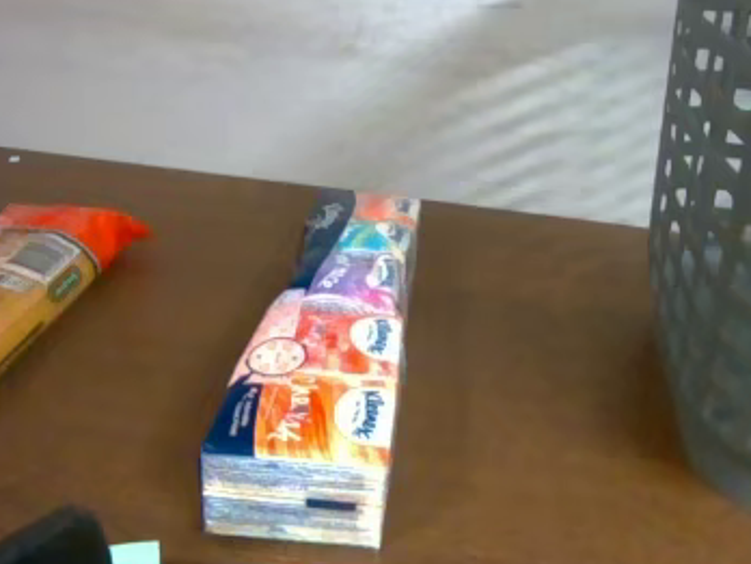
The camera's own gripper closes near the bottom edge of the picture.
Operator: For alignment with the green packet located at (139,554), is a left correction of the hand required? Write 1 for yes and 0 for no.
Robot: 1
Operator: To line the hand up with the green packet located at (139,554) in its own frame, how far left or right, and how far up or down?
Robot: left by 0.117 m, then down by 0.114 m
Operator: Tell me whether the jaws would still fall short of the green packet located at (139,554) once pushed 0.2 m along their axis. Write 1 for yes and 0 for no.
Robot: 0
